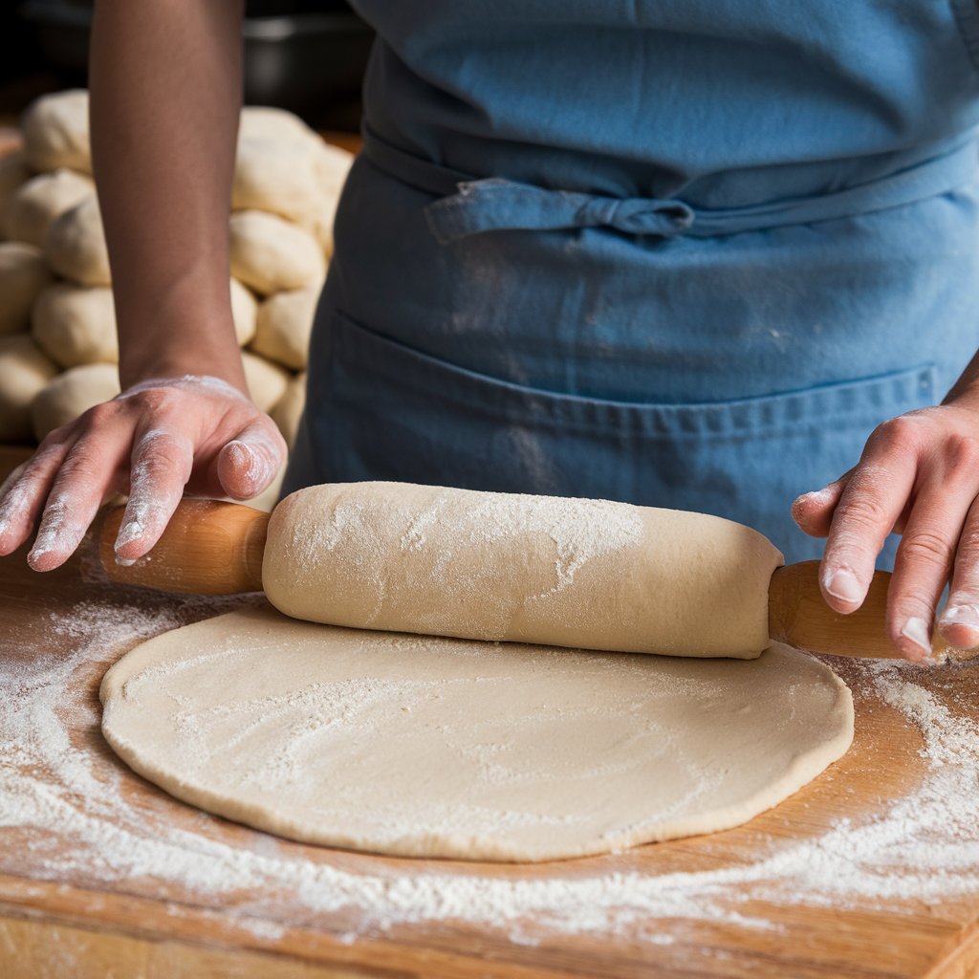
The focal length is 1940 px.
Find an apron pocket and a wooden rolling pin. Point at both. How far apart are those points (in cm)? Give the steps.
Apron pocket: pixel (587, 438), depth ≈ 101.0 cm
Wooden rolling pin: pixel (353, 589), depth ≈ 91.8 cm
Offset in the image plane ≈ 13.8 cm
Depth offset = 101.0 - 91.8 = 9.2 cm
Straight-line distance = sqrt(offset in the image plane^2 + depth offset^2) = sqrt(13.8^2 + 9.2^2) = 16.6 cm
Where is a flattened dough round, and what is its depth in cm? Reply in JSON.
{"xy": [465, 737], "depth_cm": 83.8}
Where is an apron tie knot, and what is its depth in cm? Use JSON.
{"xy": [548, 210], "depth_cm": 98.6}
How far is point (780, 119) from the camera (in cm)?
95.5
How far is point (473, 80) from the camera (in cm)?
97.7
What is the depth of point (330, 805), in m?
0.79
